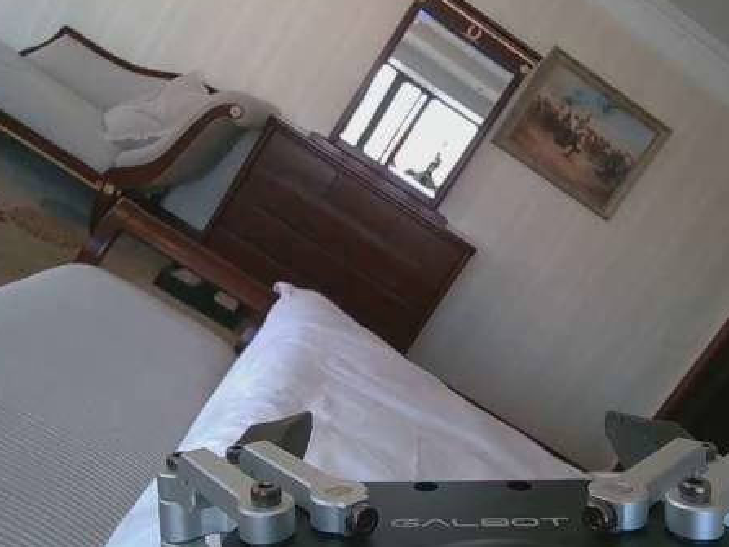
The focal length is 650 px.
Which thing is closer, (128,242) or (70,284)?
(70,284)

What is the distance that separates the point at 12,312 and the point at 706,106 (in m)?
3.466

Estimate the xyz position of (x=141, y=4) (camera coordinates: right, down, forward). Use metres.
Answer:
(-1.150, -1.396, 3.439)

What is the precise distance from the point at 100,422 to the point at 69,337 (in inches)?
9.70

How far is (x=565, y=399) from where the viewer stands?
3.730m

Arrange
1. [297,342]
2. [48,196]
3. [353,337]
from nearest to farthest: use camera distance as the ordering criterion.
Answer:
[297,342] → [353,337] → [48,196]

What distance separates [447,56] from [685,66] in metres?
1.307

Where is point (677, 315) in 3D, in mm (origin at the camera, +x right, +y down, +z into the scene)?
(1834, 249, 3600)

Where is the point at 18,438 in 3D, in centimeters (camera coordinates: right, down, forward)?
(-47.4, 22.8, 92.6)

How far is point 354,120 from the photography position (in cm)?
344.5

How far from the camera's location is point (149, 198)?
3.426 metres

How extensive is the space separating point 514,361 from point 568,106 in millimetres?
1471

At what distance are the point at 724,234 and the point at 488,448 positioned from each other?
2.821m

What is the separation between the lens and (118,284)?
1.544 m

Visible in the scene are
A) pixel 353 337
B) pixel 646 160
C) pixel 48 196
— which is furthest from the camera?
pixel 646 160

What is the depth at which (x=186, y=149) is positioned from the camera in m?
2.833

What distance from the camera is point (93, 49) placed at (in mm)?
3426

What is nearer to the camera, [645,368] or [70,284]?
[70,284]

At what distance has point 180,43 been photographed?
11.372 ft

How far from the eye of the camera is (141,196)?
337.6 cm

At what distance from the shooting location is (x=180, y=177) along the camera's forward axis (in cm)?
310.0

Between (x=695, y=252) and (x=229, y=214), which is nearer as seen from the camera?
(x=229, y=214)

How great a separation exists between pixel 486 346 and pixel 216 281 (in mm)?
2347
